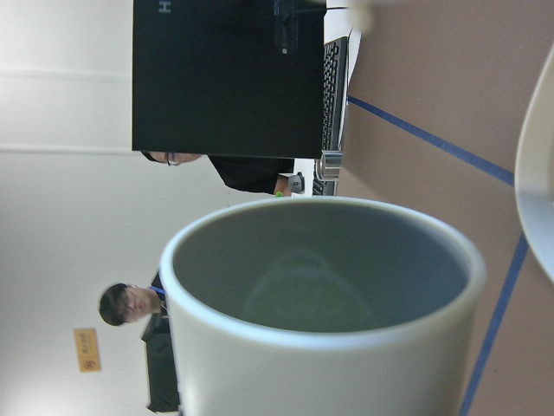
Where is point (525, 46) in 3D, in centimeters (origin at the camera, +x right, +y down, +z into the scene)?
(19.3, -12.5, 31.1)

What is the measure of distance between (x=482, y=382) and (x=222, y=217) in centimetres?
33.8

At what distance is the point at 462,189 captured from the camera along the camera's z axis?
38.6 cm

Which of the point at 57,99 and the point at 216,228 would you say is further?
the point at 57,99

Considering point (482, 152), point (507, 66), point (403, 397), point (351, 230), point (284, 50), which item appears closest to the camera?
point (403, 397)

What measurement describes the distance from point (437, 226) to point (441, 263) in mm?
16

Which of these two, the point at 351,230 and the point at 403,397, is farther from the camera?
the point at 351,230

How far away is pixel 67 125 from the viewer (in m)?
2.432

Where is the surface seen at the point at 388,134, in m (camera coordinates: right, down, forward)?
(0.148, -0.097, 0.538)

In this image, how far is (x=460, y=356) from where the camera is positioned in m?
0.120

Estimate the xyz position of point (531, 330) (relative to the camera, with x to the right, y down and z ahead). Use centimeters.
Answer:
(19.3, 9.5, 30.5)

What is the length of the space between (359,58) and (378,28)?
71 millimetres

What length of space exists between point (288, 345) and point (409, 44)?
19.26 inches

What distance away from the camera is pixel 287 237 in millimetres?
140

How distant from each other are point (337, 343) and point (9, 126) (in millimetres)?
2867

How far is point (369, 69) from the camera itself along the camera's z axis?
1.950 feet

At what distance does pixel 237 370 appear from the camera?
0.080m

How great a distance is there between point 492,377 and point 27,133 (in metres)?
2.748

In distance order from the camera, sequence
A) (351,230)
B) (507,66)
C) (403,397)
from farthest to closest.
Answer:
1. (507,66)
2. (351,230)
3. (403,397)

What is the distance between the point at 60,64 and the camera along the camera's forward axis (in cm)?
231.0

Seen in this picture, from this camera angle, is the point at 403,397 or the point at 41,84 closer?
the point at 403,397

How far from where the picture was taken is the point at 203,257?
126mm

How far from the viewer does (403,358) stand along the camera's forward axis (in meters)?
0.088
